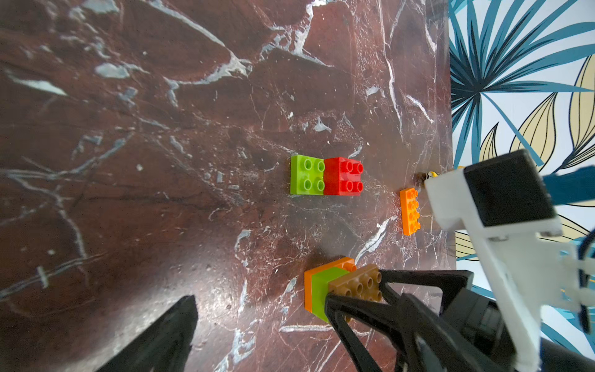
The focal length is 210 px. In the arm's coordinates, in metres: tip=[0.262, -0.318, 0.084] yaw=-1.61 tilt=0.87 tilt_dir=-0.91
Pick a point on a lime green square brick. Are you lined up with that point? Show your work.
Lime green square brick: pixel (306, 167)
Going straight down, the gripper lands at: (230, 265)
Gap right in the image ≈ 0.063 m
Gap up in the image ≈ 0.069 m
Image right, in the arm's axes = (cos(yaw), sin(yaw)) = (cos(-1.61), sin(-1.61)) = (-0.039, -0.999)
Image up, in the arm's axes = (-sin(yaw), cos(yaw)) = (0.999, -0.039)
Move = gap right × image right + gap up × image up = 0.063 × (-0.039, -0.999) + 0.069 × (0.999, -0.039) = (0.066, -0.066) m
Target = tip + move = (0.262, -0.318) + (0.066, -0.066) = (0.328, -0.384) m
Length of the move = √(0.066² + (-0.066)²) = 0.093 m
Lined up (within 0.02 m)? 0.093 ≥ 0.02, so no
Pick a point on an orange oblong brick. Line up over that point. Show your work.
Orange oblong brick: pixel (410, 204)
Going straight down, the gripper lands at: (230, 265)
Gap right in the image ≈ 0.274 m
Gap up in the image ≈ 0.033 m
Image right, in the arm's axes = (cos(yaw), sin(yaw)) = (cos(-1.61), sin(-1.61)) = (-0.039, -0.999)
Image up, in the arm's axes = (-sin(yaw), cos(yaw)) = (0.999, -0.039)
Move = gap right × image right + gap up × image up = 0.274 × (-0.039, -0.999) + 0.033 × (0.999, -0.039) = (0.022, -0.275) m
Target = tip + move = (0.262, -0.318) + (0.022, -0.275) = (0.284, -0.593) m
Length of the move = √(0.022² + (-0.275)²) = 0.276 m
Already lined up (within 0.02 m)? 0.276 ≥ 0.02, so no
